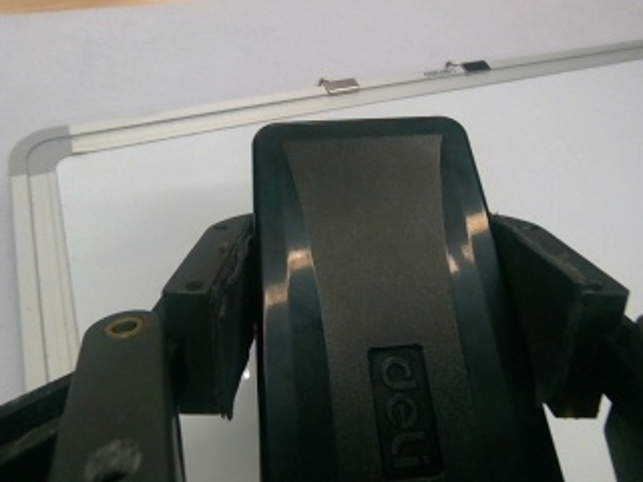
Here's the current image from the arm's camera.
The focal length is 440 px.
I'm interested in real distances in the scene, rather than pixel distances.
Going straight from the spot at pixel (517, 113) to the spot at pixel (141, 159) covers 0.210 meters.
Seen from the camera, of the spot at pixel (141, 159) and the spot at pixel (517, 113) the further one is the spot at pixel (517, 113).
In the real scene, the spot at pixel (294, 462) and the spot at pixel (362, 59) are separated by 0.260 meters, point to point.
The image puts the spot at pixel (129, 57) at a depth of 0.248 meters.
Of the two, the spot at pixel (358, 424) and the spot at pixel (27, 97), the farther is the spot at pixel (27, 97).
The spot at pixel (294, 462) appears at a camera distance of 0.063 meters.
